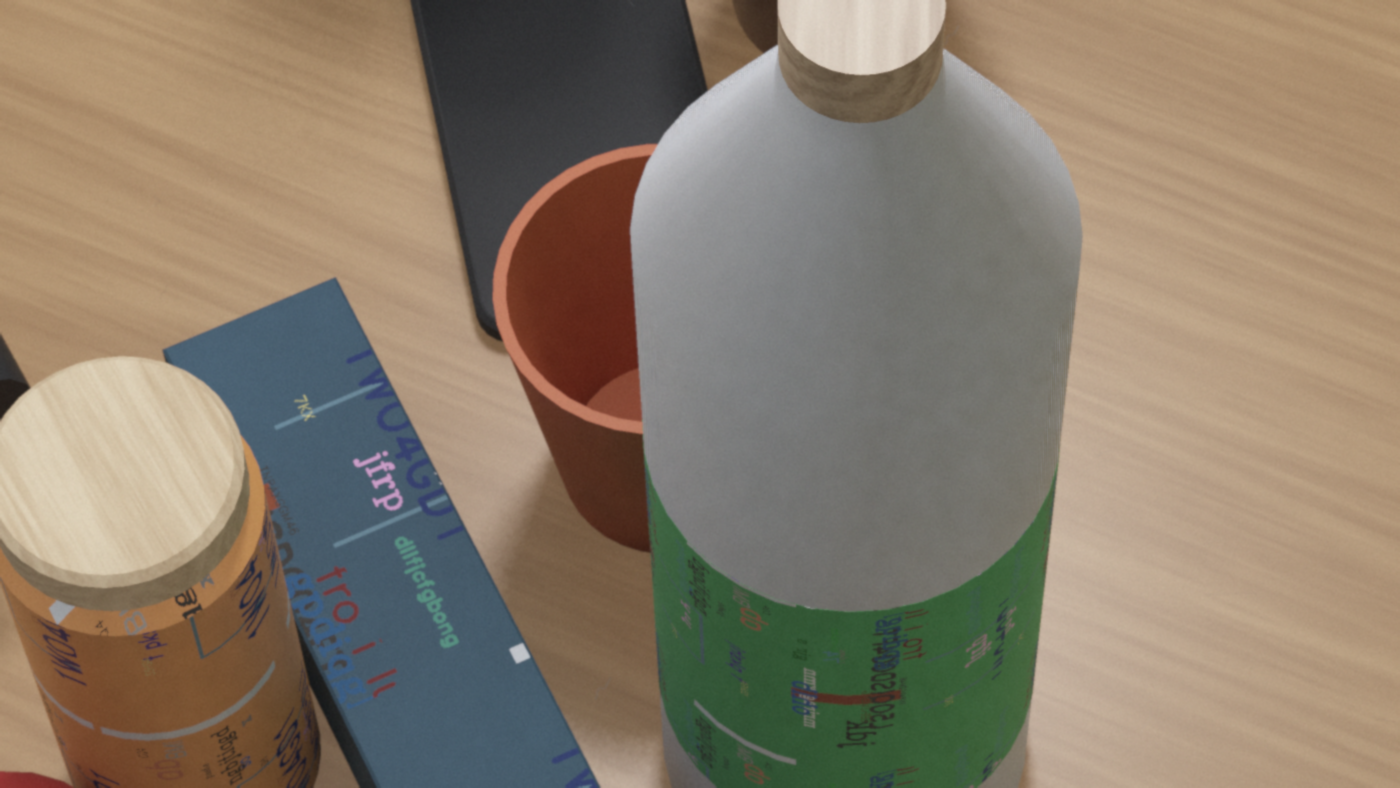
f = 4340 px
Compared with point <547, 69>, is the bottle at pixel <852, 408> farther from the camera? no
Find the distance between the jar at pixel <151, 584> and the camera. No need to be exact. 904 millimetres
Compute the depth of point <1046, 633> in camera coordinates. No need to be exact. 1059 millimetres
